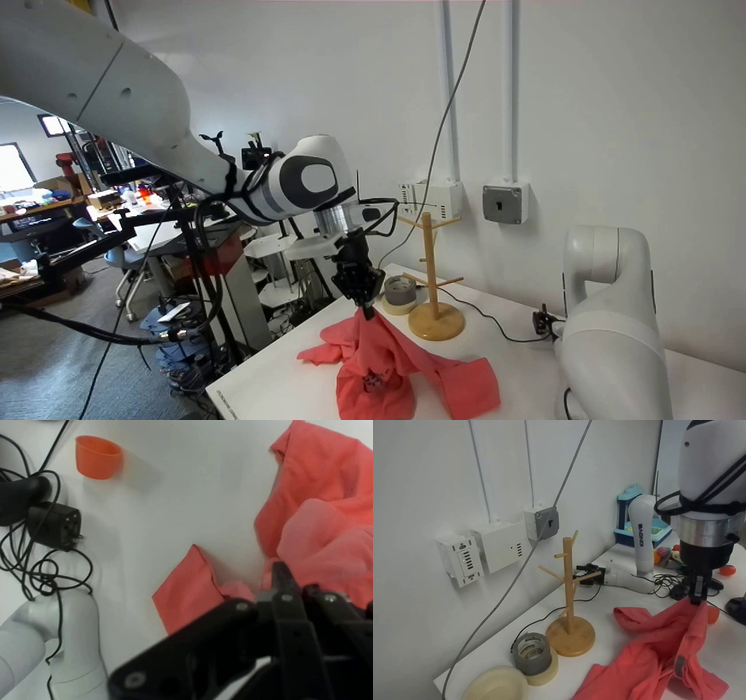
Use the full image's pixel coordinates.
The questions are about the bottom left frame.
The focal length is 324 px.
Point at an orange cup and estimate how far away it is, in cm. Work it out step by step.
Pixel: (98, 459)
Endpoints: (75, 457), (124, 457)
Span in the image = 124 − 75 = 49 px
True span ≈ 6.2 cm
Depth = focal length × true span / span in the image = 324 × 6.2 / 49 = 41.0 cm
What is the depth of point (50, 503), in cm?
48.8
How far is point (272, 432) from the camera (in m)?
0.396
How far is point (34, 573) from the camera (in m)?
0.513
